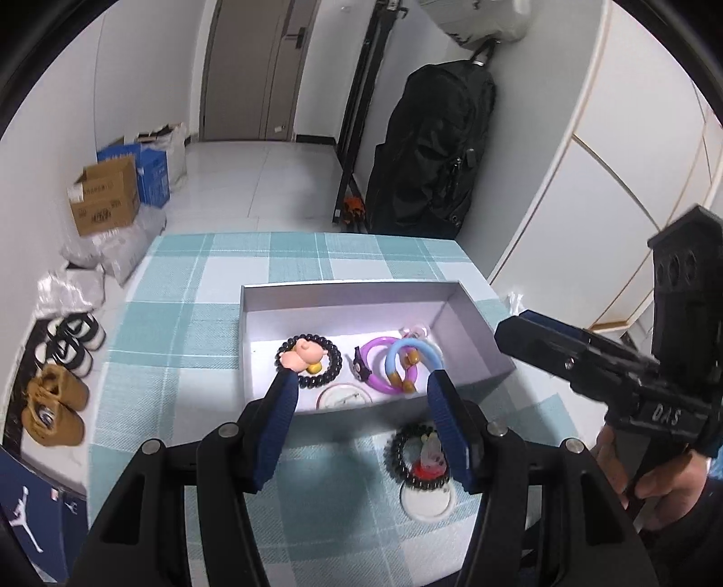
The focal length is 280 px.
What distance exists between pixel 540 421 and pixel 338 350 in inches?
8.24

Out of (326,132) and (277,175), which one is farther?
(326,132)

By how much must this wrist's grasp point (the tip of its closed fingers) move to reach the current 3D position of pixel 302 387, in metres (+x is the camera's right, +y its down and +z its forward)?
(-0.044, 0.024, 0.068)

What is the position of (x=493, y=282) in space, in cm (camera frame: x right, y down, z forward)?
(26.9, -5.2, 51.9)

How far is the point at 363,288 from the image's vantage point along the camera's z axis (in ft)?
0.698

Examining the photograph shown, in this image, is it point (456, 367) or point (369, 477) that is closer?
point (369, 477)

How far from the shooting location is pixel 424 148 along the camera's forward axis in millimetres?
435

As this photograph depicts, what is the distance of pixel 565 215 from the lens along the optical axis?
1.330 ft

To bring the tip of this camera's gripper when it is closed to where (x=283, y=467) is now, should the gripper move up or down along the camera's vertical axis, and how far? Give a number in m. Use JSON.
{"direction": "down", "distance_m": 0.070}

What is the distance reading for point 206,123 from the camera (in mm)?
1719

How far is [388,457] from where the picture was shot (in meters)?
0.176

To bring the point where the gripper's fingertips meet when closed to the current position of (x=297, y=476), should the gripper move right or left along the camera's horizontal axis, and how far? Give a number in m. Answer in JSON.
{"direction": "left", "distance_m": 0.041}

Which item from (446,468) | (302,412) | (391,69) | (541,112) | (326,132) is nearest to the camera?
(302,412)

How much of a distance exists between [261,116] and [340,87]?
2.285 feet

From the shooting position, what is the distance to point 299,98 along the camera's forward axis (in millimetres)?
1783

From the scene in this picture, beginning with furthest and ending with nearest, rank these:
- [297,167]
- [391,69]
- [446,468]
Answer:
1. [297,167]
2. [391,69]
3. [446,468]

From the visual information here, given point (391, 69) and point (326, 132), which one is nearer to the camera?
point (391, 69)

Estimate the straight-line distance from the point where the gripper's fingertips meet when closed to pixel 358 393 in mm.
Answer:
82

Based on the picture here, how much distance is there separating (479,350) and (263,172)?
1696 millimetres

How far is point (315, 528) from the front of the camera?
131 millimetres

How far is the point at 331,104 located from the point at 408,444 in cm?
249.8

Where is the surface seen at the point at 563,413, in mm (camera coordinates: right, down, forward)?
(218, 114, 226)

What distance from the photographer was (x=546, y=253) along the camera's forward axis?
47.5 cm

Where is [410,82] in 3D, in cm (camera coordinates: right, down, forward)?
(10.7, -48.2, 44.3)

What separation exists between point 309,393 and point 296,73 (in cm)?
244.9

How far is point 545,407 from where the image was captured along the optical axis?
0.751 ft

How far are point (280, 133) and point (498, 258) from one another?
2.284m
